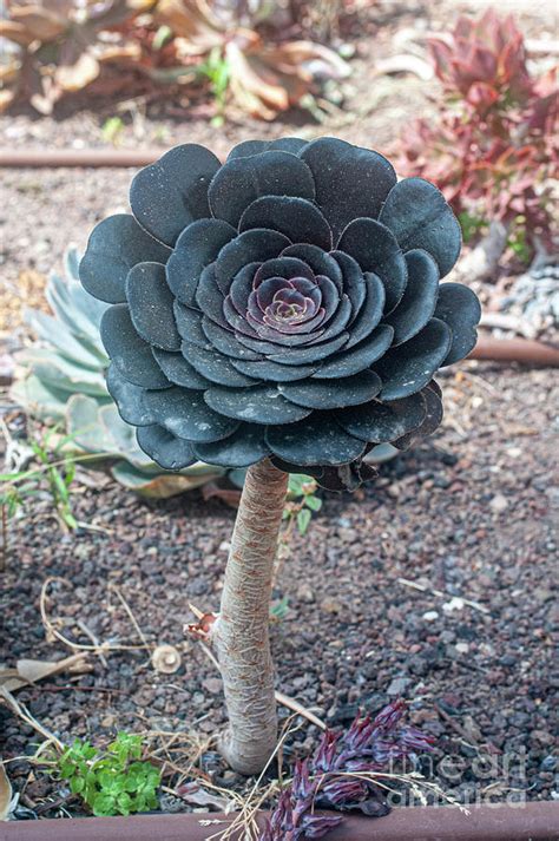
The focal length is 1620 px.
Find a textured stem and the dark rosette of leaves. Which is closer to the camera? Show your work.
Textured stem: at (250, 622), depth ≈ 82.4 cm
Dark rosette of leaves: at (278, 304), depth ≈ 73.0 cm
Compare the depths: 73.0 < 82.4
Closer to the camera: dark rosette of leaves
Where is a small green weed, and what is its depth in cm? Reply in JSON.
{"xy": [110, 776], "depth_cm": 85.1}
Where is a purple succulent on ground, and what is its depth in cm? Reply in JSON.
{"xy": [336, 773], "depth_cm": 81.5}
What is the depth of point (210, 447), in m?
0.706
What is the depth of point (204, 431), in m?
0.701
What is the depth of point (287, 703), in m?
0.940
